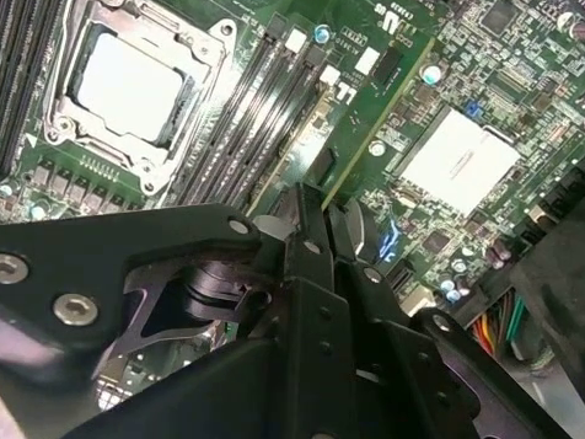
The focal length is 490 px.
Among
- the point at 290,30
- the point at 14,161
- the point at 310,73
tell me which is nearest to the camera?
the point at 290,30

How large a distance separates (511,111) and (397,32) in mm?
69

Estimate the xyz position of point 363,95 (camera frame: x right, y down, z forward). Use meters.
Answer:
(0.034, -0.060, 0.240)

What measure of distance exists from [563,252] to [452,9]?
0.123 metres

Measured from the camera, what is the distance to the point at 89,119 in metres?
0.243

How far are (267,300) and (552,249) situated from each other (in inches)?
7.07

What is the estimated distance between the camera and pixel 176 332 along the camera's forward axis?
0.333ft

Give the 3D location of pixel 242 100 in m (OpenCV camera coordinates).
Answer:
(-0.025, -0.059, 0.242)

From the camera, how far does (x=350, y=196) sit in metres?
0.266

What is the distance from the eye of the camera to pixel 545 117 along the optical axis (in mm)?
243

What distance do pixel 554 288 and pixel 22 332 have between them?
0.226 metres

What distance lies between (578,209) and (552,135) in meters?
0.039

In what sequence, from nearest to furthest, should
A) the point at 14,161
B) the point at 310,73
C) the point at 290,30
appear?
the point at 290,30 → the point at 310,73 → the point at 14,161

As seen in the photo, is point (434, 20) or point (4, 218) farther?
point (4, 218)

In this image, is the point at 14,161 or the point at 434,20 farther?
the point at 14,161

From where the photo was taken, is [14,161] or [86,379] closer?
[86,379]

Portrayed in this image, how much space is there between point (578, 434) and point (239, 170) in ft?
0.655

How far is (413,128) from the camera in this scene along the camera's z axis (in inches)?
9.76

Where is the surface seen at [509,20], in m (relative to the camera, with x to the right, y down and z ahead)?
(0.097, -0.089, 0.222)

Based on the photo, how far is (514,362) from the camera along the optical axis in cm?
24.1

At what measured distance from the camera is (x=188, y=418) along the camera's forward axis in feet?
0.214

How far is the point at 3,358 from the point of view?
0.065 metres

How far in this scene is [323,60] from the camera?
217 mm
